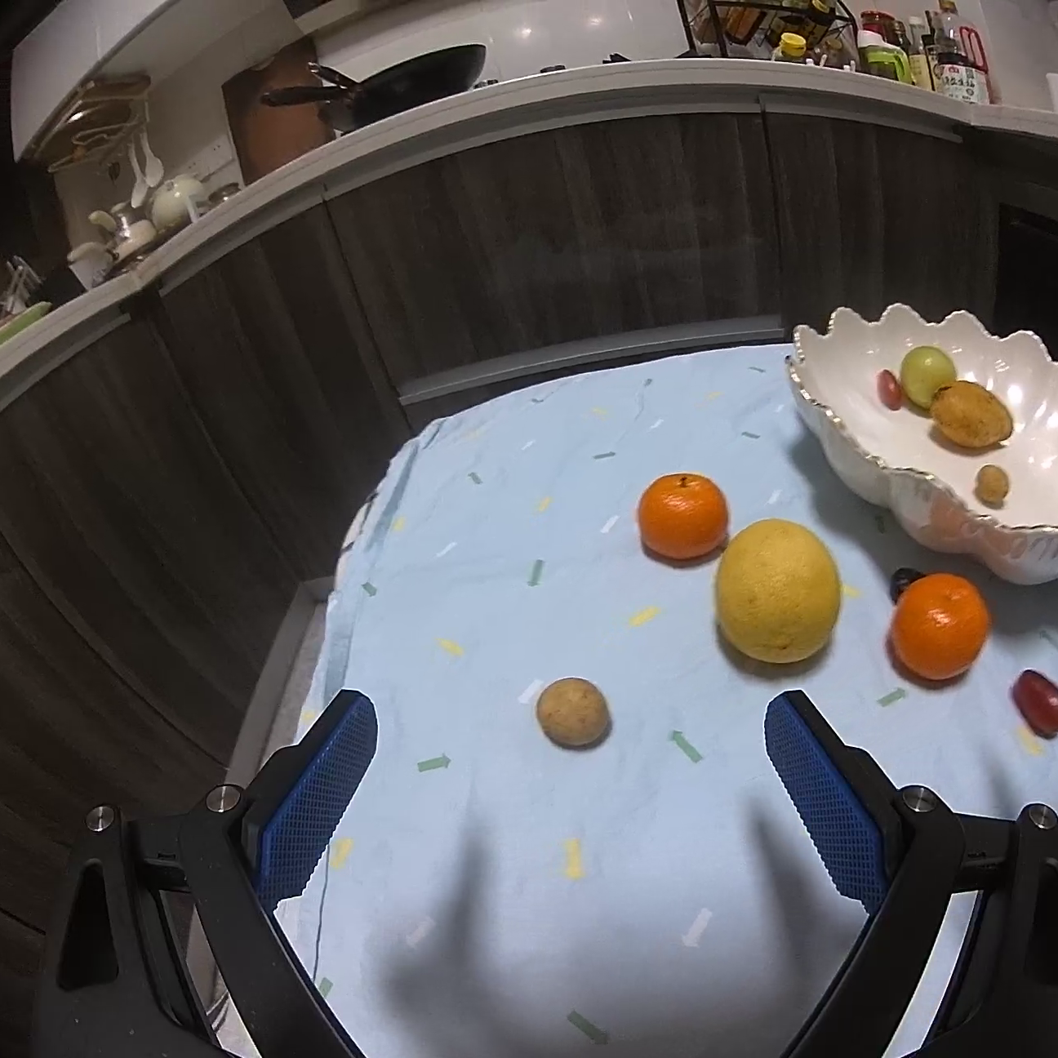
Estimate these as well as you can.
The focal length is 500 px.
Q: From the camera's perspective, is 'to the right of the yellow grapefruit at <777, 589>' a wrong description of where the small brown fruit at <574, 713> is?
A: yes
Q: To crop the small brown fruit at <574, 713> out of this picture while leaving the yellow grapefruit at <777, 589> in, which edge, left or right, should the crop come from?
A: left
